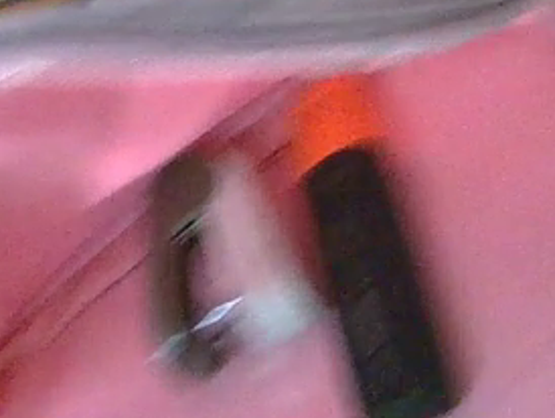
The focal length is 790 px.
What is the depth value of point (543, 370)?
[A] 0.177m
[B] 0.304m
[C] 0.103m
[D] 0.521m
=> A
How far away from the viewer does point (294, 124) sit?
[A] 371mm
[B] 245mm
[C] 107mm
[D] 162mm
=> B
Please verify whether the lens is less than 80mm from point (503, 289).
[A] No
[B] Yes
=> A
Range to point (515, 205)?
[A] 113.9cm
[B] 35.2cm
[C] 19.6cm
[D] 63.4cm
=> C
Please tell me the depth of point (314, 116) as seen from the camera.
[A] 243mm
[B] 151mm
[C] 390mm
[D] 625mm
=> A
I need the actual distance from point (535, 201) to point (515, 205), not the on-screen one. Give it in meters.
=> 0.005m
